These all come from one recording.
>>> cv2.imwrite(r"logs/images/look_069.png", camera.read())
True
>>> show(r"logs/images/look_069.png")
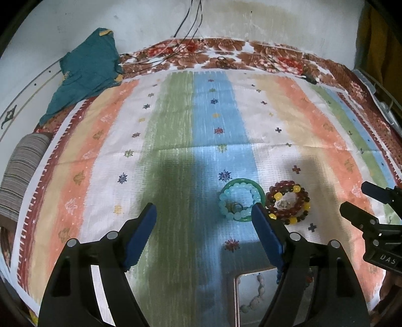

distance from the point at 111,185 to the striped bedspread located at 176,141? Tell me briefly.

Approximately 6 inches.

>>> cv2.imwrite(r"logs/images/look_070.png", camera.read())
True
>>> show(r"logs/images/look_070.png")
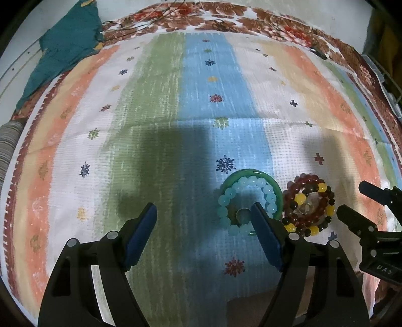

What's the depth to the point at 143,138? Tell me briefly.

7 inches, roughly.

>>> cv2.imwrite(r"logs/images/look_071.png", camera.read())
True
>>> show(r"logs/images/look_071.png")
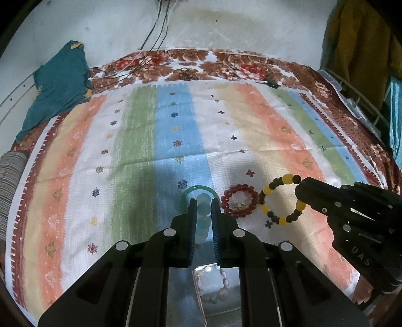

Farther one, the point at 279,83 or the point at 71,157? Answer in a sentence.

It's the point at 279,83.

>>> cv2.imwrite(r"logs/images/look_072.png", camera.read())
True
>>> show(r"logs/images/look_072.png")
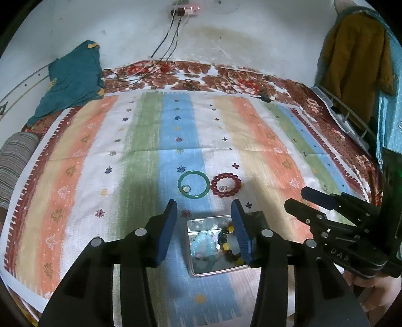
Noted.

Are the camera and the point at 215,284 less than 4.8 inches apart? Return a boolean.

false

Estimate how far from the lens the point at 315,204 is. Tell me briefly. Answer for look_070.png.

6 inches from the camera.

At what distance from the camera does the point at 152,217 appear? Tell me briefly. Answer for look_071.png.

Estimated at 10 inches.

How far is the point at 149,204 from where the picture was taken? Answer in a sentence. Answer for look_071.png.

It's roughly 11 inches from the lens.

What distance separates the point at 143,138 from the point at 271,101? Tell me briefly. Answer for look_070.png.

Just about 8 inches.

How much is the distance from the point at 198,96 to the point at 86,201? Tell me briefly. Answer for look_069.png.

About 15 inches apart.

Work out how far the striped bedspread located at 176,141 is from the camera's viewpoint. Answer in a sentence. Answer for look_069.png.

The camera is 12 inches from the striped bedspread located at 176,141.

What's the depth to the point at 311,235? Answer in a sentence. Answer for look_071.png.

That's 9 inches.

